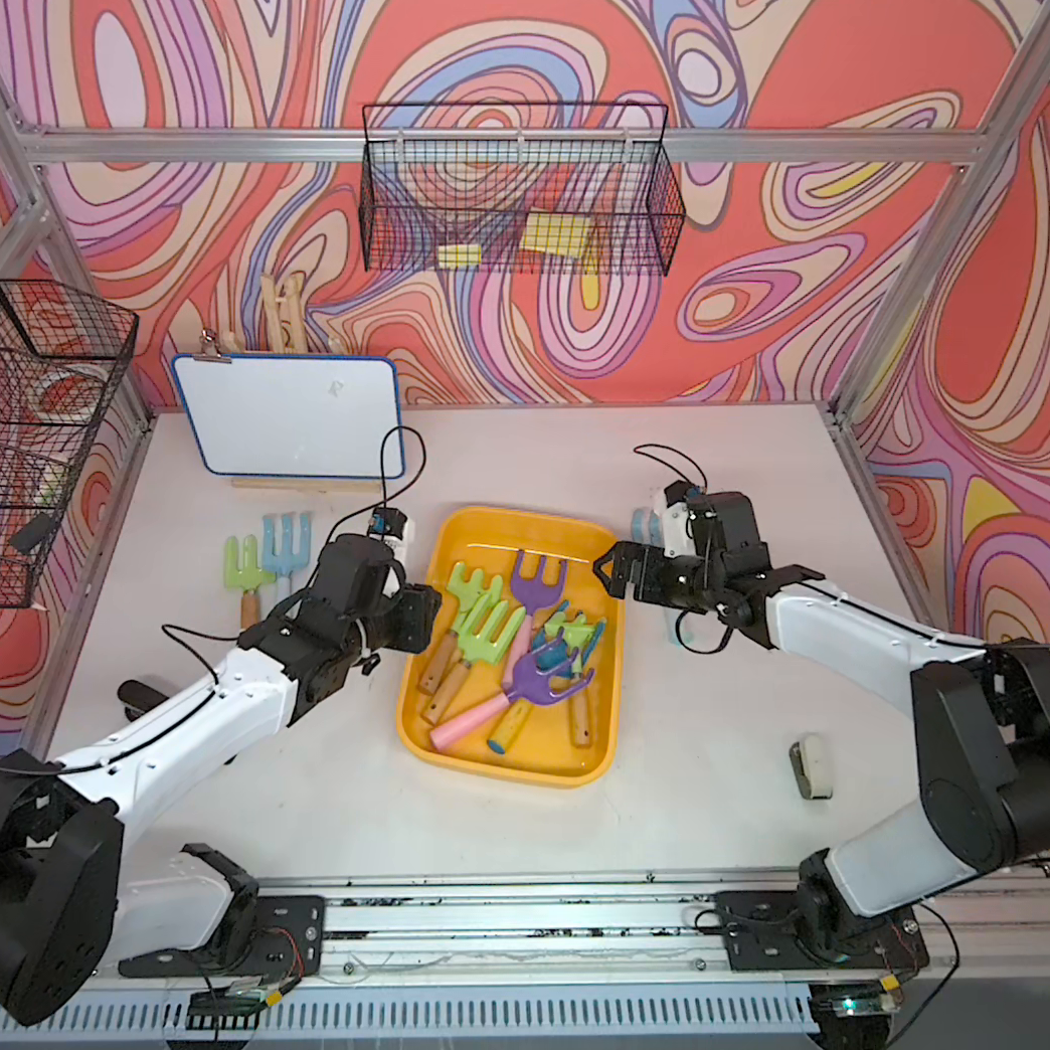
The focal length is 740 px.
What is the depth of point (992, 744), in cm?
45.9
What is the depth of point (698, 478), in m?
0.852
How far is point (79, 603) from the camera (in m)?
1.054
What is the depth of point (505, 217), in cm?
101.6
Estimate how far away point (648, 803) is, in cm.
84.0
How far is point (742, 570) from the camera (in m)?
0.733
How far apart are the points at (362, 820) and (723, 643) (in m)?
0.466
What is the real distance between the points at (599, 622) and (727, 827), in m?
0.268
